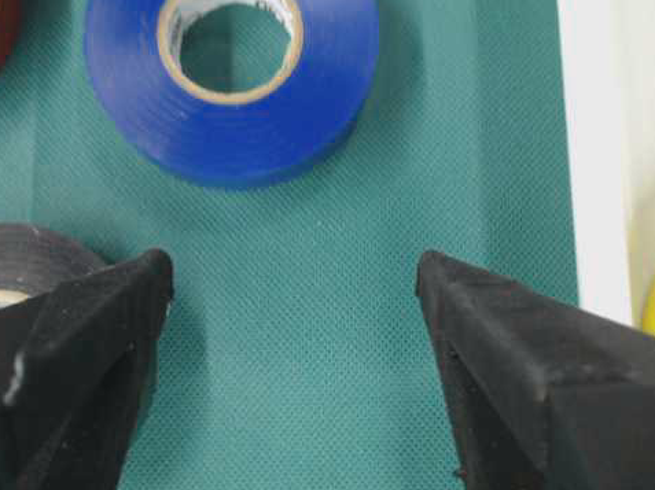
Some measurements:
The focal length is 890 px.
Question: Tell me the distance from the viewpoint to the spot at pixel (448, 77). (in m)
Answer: 0.241

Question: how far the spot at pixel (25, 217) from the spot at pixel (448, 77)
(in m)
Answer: 0.119

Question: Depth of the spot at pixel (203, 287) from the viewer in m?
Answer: 0.233

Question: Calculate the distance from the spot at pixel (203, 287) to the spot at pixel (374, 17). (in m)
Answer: 0.082

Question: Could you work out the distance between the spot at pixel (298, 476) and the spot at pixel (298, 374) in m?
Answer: 0.026

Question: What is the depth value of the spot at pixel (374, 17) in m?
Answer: 0.225

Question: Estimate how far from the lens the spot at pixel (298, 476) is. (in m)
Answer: 0.226

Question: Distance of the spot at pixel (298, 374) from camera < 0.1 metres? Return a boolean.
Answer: false

